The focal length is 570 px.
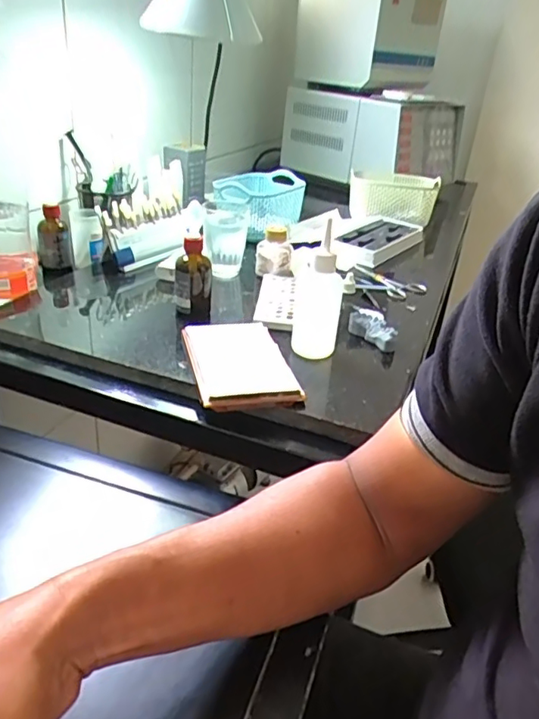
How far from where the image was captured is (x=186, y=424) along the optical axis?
52.9 cm

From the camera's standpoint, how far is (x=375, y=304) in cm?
76.2

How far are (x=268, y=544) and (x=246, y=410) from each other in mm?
175

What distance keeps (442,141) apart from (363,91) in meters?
0.267

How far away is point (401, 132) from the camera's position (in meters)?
1.265

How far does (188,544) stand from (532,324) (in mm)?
226

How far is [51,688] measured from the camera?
260 millimetres

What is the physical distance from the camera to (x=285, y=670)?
378 millimetres

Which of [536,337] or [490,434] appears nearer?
[536,337]

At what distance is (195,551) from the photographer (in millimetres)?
334

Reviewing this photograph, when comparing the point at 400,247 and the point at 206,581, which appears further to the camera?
the point at 400,247

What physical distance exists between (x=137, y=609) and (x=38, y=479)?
10.79 inches

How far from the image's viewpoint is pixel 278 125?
1.564 m

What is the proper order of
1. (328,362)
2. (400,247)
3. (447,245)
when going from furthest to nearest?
(447,245), (400,247), (328,362)

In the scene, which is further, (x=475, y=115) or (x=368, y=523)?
(x=475, y=115)

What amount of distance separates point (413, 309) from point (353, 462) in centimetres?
38.5

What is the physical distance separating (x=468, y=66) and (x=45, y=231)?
1222mm

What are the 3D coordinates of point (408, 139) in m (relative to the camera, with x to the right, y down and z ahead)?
(0.318, -0.504, 1.297)

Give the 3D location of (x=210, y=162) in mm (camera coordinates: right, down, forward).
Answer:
(-130, -437, 1256)

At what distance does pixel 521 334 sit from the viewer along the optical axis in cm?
29.0

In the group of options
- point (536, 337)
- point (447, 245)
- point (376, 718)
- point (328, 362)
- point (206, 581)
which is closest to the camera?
point (536, 337)

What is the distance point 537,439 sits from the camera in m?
0.285

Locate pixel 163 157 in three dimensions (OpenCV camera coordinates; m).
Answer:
(-0.188, -0.357, 1.002)
